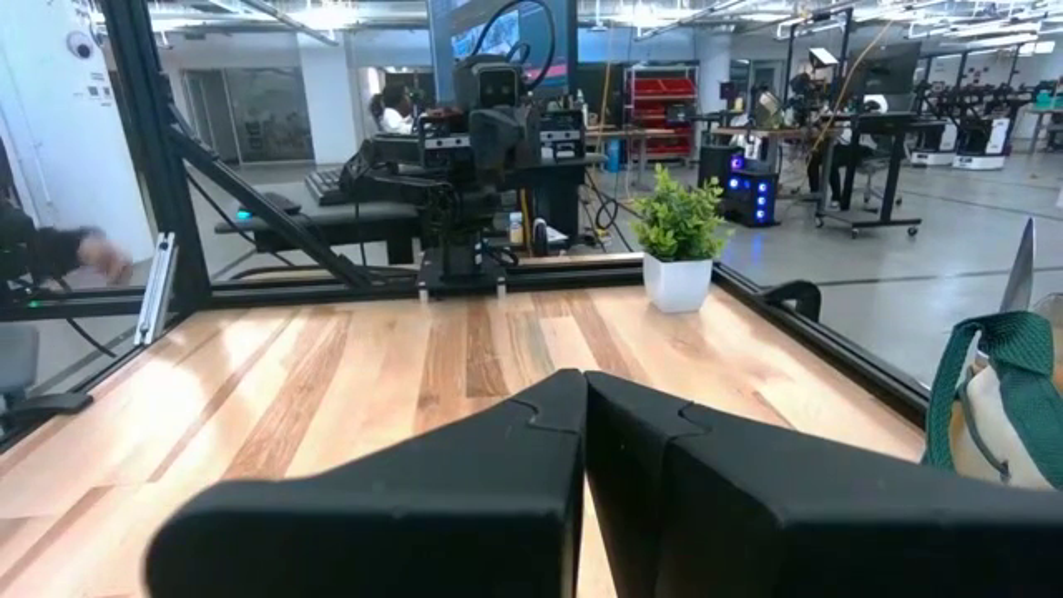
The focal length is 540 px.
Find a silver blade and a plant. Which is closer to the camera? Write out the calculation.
Silver blade: at (1020, 279), depth ≈ 27.1 cm
Plant: at (681, 238), depth ≈ 63.1 cm
Depths: 27.1 < 63.1
Answer: silver blade
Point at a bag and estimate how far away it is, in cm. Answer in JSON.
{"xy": [994, 416], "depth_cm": 22.6}
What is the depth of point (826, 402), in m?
0.465
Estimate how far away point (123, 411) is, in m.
0.478
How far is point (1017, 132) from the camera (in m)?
4.808
